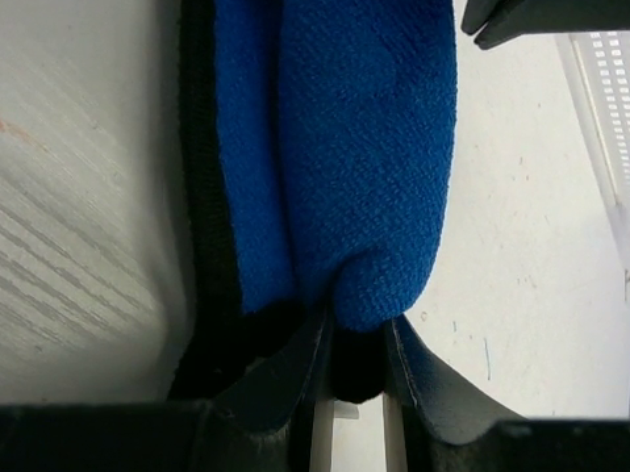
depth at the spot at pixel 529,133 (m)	0.341
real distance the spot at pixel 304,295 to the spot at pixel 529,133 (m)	0.265
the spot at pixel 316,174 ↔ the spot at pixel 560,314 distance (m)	0.326
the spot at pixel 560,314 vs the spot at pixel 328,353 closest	spot at pixel 328,353
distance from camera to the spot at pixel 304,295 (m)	0.138
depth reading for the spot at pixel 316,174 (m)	0.131
